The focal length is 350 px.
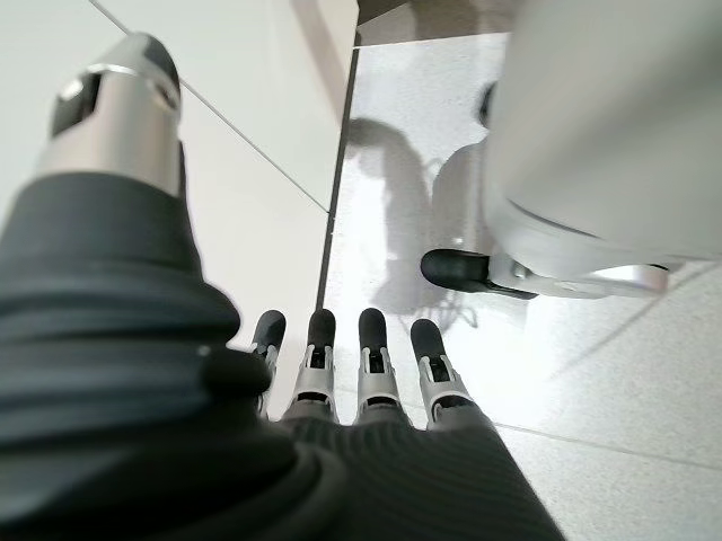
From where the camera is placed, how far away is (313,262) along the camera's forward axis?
57.6 centimetres

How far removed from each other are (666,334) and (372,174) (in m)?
0.529

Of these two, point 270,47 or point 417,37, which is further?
point 417,37

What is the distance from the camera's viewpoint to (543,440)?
55.8cm

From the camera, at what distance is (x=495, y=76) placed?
2.269 feet

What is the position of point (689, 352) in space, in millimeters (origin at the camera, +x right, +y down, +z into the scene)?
(521, 152, 537)

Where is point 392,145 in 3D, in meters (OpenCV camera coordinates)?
(0.110, -0.205, 0.705)

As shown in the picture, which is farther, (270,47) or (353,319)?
(353,319)

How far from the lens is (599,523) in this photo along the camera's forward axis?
51.9 cm

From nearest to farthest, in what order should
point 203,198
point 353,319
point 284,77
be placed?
1. point 203,198
2. point 284,77
3. point 353,319

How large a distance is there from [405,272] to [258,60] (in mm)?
411

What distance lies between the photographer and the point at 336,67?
62.4 centimetres

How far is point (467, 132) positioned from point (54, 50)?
2.069 feet

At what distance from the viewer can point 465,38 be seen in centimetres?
72.1

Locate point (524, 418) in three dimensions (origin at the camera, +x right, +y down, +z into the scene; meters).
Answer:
(0.294, 0.266, 0.569)

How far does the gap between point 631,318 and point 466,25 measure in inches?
23.97

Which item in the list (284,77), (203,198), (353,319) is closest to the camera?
(203,198)

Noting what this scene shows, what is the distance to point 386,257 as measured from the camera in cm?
65.9

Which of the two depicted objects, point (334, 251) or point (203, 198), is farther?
point (334, 251)

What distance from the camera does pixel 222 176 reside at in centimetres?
35.7

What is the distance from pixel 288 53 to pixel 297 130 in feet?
0.302

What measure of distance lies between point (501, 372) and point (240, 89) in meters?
0.564

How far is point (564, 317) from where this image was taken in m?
0.588
